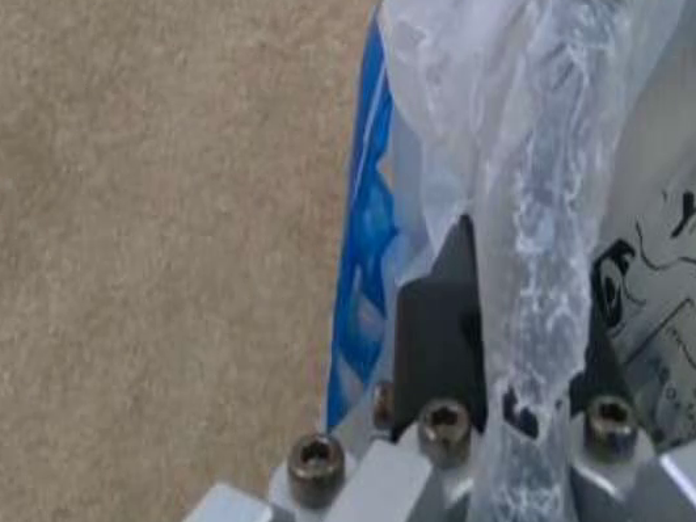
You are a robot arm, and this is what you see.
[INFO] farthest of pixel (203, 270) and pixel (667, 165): pixel (203, 270)
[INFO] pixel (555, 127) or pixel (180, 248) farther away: pixel (180, 248)
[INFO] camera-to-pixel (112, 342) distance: 36.1 centimeters
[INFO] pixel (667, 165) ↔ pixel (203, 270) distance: 25.5 centimeters
